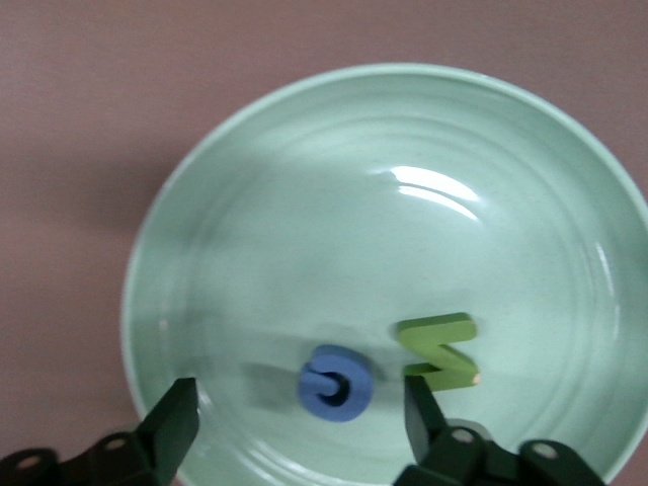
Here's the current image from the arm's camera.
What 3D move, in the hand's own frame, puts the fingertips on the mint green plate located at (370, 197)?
28 millimetres to the right / 79 millimetres up / 2 millimetres back
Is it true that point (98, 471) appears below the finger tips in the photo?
yes
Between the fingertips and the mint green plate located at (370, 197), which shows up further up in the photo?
the mint green plate located at (370, 197)
